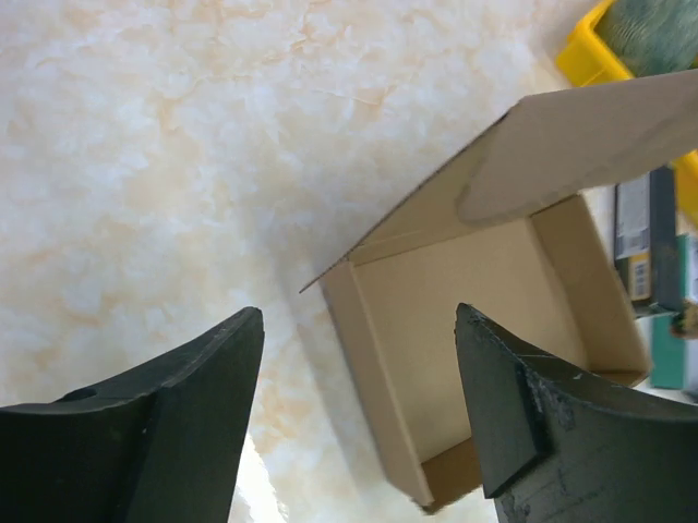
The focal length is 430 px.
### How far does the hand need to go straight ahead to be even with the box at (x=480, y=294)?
16.4 cm

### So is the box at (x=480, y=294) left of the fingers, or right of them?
right

